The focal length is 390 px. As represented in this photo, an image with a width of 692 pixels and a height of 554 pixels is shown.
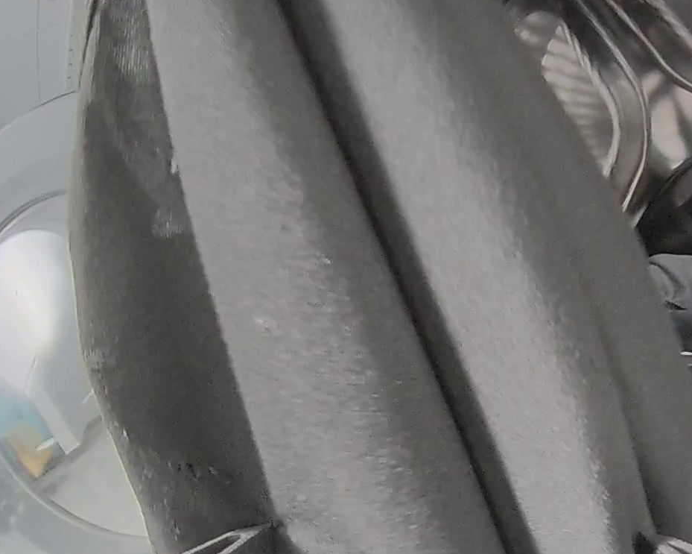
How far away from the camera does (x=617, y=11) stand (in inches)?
12.14

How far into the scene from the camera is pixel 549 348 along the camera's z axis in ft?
0.21

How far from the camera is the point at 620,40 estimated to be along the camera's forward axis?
0.32m

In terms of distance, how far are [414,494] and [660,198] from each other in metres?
0.47

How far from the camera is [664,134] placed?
310 millimetres

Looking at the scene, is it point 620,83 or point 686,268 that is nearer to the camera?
point 686,268

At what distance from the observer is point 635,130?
1.094ft

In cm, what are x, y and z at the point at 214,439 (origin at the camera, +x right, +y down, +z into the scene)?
(-3.5, 4.0, 9.4)

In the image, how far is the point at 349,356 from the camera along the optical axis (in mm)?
72

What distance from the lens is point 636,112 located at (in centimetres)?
32.5

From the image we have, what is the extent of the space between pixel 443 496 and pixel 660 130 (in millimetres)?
439

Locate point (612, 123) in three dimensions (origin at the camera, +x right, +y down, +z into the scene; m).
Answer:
(0.281, -0.184, 0.354)

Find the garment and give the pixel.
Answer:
(359, 292)

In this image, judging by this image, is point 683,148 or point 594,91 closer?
point 683,148

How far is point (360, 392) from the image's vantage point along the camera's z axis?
0.07 metres

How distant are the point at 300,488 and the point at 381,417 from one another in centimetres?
3.0

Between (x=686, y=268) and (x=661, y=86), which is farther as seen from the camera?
(x=661, y=86)

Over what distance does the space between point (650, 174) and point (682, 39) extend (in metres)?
0.15
